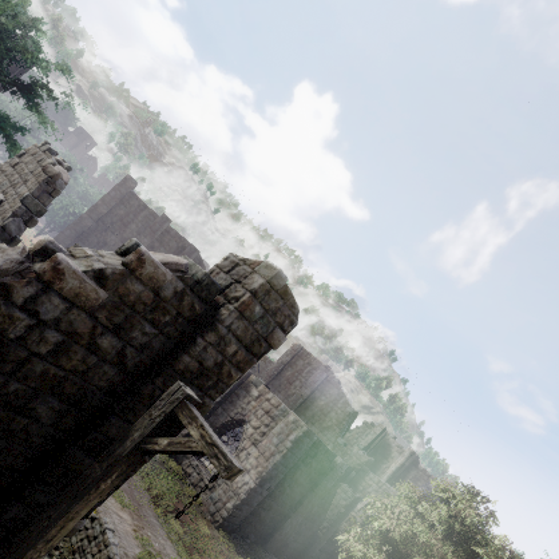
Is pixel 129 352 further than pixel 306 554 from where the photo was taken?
No

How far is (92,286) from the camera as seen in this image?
6.12 metres

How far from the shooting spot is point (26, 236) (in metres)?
55.3

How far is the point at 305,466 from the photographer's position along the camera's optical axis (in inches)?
803

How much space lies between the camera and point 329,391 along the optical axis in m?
42.4

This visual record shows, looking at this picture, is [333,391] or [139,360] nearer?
[139,360]

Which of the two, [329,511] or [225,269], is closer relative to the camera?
[225,269]

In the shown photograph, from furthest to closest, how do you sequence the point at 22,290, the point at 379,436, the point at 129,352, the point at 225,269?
the point at 379,436 → the point at 225,269 → the point at 129,352 → the point at 22,290

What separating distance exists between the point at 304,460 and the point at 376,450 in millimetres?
29228

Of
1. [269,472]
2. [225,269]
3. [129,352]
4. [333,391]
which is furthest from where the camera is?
[333,391]

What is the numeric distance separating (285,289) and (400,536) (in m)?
12.3

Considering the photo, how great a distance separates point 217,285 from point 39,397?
300cm

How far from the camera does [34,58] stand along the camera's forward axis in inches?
1209

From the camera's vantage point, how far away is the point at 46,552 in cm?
504

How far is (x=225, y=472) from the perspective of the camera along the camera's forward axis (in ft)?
14.7

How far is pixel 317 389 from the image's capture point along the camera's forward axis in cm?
4309

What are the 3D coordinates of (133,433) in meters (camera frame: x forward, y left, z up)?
(5.32, 1.80, -1.94)

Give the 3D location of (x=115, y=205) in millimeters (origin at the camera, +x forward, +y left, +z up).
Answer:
(48439, 16897, 7355)

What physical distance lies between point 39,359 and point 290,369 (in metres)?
41.3

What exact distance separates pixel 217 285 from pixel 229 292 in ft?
1.47

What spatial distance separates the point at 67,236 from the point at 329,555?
39.0m

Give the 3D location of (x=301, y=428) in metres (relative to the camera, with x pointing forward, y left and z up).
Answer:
(18.79, -1.02, -6.85)

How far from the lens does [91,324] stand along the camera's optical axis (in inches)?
249
